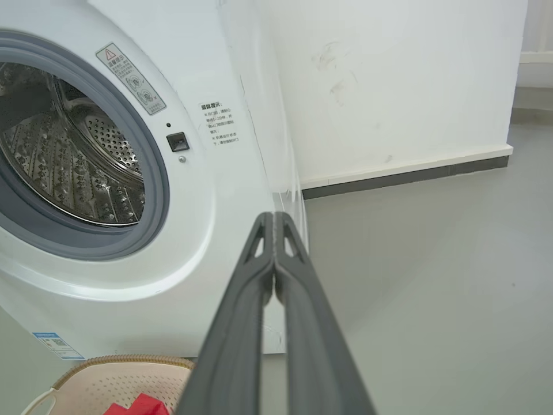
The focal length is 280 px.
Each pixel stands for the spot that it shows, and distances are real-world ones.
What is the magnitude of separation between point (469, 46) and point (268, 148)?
2.463ft

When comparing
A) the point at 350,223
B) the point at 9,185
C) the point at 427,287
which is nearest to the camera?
the point at 9,185

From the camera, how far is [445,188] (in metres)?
0.939

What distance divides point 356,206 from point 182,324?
2.192ft

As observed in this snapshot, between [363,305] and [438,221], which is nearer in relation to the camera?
[363,305]

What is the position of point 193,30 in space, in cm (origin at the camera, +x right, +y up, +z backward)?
(-7.9, 16.7, -26.3)

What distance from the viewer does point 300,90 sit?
865 millimetres

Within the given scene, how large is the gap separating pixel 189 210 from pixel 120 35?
222mm

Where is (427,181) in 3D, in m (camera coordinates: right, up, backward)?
(0.521, 0.092, -0.998)

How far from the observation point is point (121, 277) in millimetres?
499

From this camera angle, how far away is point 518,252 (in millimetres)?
672

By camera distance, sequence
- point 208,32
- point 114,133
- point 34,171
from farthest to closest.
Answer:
point 114,133, point 34,171, point 208,32

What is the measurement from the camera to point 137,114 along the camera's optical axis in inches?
13.16

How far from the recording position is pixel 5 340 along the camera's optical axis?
32.42 inches

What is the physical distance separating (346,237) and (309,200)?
0.254m

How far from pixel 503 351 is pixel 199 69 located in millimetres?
666

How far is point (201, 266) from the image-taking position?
43.9 centimetres

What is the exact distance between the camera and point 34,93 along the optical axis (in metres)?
0.589

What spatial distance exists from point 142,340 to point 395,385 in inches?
19.51

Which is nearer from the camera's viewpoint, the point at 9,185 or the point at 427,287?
the point at 9,185

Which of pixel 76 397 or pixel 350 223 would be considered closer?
pixel 76 397

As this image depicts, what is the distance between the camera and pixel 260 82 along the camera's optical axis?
0.409 meters

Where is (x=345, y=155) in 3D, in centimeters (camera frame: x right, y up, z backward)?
(23.2, 17.6, -97.4)
